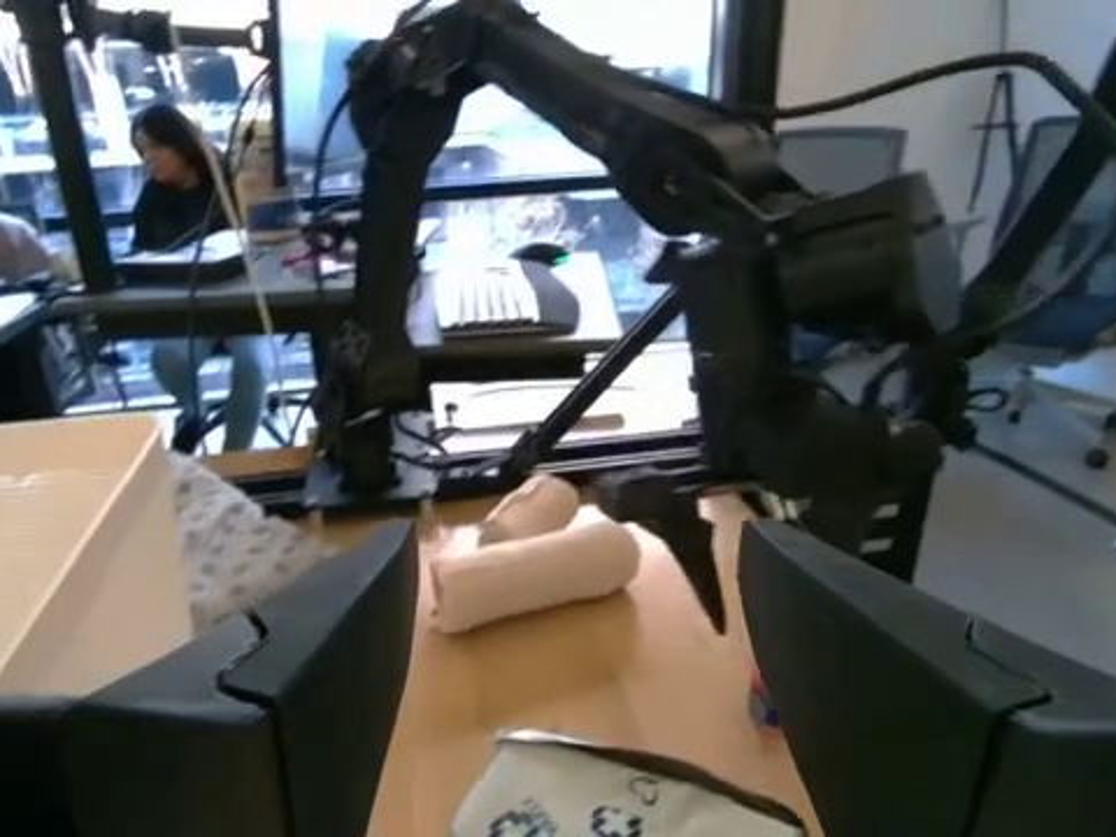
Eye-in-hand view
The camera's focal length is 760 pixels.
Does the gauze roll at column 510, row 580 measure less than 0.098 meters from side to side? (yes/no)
yes
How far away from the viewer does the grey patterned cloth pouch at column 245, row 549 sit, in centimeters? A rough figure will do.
It's 59 centimeters away.
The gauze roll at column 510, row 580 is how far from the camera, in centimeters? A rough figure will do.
Estimated at 55 centimeters.
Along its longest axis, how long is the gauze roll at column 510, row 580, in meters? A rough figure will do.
0.16 meters, roughly.
